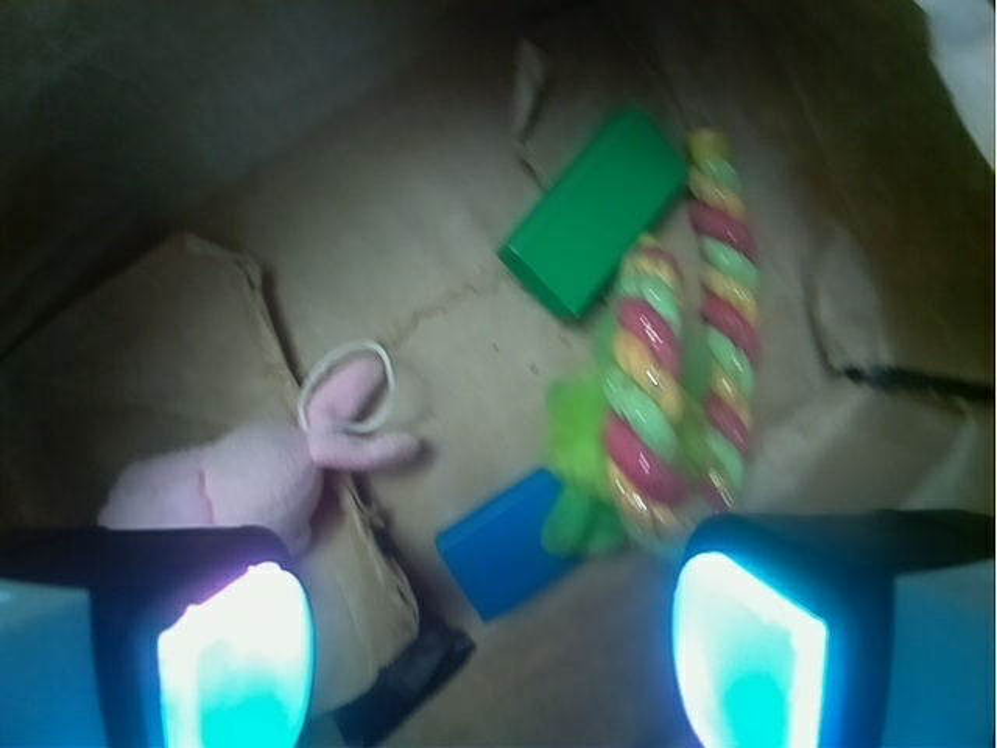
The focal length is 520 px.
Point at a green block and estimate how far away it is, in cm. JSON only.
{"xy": [628, 175], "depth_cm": 15.5}
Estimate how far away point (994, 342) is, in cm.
11.1
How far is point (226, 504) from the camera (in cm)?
13.3
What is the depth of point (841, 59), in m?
0.125
